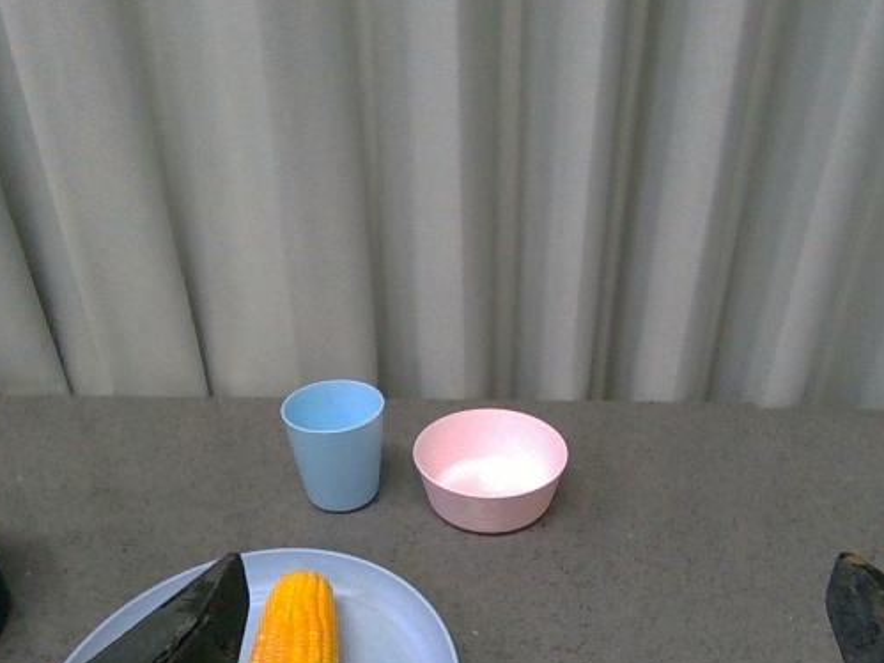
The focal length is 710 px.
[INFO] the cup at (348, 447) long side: 10.5 centimeters
